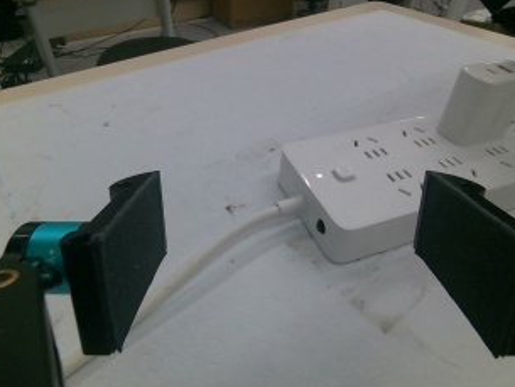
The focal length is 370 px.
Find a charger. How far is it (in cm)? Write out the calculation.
Pixel: (485, 98)
Endpoints: (462, 145), (505, 61)
Size in pixels = √((505 − 462)² + (145 − 61)²) = 94 px
Real size ≈ 6.1 cm
Distance = focal length × real size ÷ size in pixels = 370 × 6.1 ÷ 94 = 24.0 cm
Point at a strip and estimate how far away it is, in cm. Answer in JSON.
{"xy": [409, 163], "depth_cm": 24.1}
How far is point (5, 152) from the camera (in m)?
0.287
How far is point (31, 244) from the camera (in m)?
0.078
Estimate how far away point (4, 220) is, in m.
0.233
